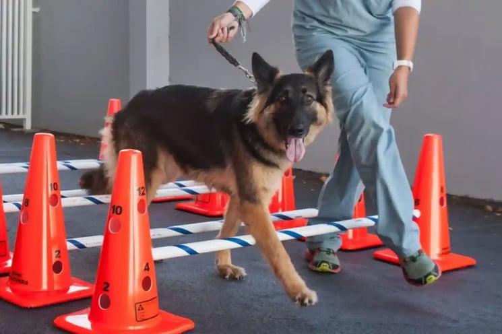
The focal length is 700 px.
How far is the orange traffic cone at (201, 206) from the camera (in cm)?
482.4
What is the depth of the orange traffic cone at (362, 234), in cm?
403.1
